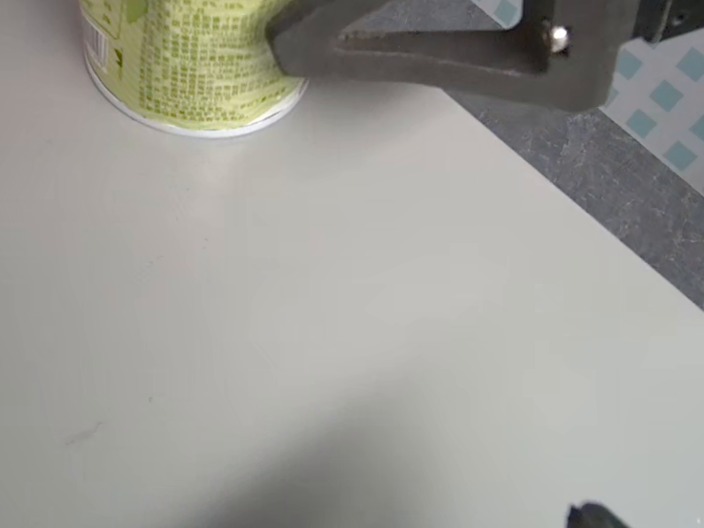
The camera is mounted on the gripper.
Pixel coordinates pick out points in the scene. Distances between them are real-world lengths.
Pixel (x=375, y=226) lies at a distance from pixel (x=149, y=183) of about 64 mm.
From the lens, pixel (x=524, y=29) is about 147 mm away.
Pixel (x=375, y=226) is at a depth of 171 mm.
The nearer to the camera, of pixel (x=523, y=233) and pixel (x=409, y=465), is pixel (x=409, y=465).
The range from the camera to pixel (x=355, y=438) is 140 mm.
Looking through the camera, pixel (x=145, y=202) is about 152 mm away.
